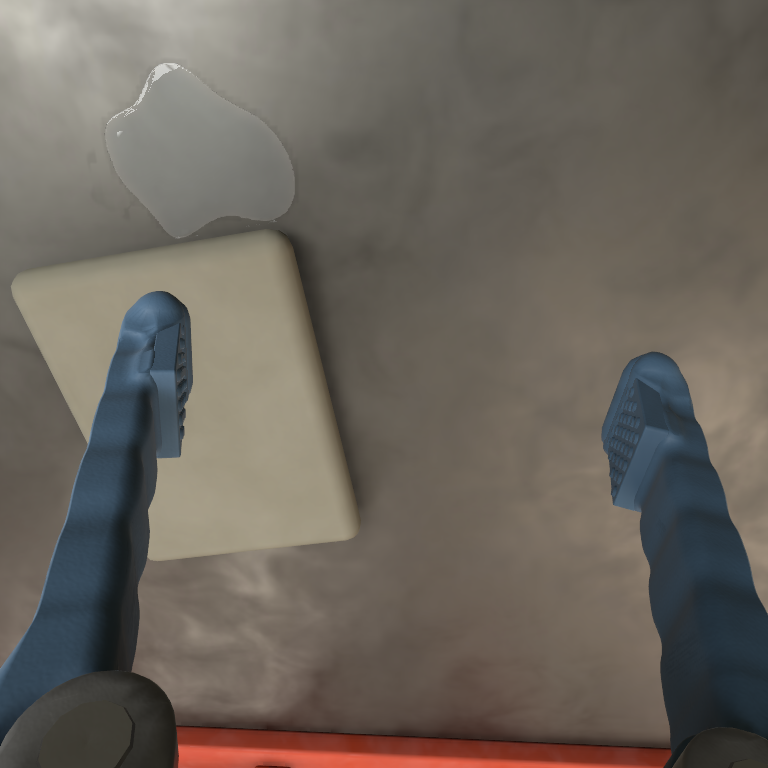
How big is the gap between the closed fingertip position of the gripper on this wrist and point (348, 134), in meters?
0.173

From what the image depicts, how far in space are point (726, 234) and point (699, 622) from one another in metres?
0.287

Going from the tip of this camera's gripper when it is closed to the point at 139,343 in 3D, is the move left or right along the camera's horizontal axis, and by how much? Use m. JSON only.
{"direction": "left", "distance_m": 0.068}

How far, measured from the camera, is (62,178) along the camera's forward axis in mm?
310

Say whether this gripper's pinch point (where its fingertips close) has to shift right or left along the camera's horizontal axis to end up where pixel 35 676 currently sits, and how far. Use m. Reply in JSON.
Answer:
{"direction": "left", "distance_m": 0.049}

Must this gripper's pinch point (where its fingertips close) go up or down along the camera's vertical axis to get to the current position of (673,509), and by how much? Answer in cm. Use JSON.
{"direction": "down", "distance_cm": 3.1}

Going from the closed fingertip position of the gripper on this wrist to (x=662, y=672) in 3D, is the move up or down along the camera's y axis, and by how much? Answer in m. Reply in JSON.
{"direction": "down", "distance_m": 0.056}

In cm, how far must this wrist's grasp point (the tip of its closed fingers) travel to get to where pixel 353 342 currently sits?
18.1

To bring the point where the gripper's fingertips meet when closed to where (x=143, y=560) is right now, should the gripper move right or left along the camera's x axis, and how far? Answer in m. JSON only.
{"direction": "left", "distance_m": 0.051}

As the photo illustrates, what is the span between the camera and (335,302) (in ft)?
1.122

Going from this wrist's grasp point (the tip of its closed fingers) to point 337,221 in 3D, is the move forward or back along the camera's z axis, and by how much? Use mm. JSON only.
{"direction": "forward", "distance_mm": 142}

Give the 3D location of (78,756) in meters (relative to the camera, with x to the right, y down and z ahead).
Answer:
(-0.032, 0.039, 0.061)

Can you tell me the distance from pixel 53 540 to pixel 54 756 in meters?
0.443

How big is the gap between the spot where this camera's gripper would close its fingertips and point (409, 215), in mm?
164

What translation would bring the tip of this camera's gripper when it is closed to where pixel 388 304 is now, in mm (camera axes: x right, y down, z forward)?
(-4, -42, 165)

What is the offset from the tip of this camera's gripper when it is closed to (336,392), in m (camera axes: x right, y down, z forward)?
(-0.037, 0.010, 0.195)

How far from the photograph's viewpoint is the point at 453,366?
361mm

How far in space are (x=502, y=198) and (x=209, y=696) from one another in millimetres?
496

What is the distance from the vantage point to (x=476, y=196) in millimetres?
311

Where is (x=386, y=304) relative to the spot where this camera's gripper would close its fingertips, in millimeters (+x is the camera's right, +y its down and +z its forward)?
(-5, -42, 165)
